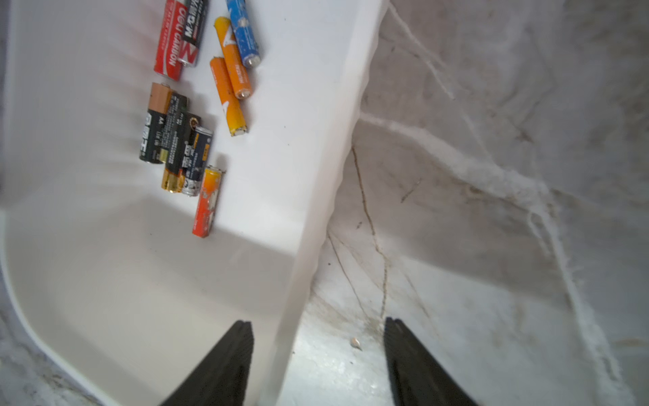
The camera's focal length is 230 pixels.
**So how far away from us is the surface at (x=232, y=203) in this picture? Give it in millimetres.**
153 millimetres

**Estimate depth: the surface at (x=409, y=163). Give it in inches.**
4.7 inches

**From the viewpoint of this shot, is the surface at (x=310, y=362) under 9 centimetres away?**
no

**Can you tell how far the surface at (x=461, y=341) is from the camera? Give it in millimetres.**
116 millimetres

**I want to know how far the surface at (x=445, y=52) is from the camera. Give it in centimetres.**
11.0 centimetres

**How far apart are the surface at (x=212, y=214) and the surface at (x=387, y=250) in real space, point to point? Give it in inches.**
4.5 inches

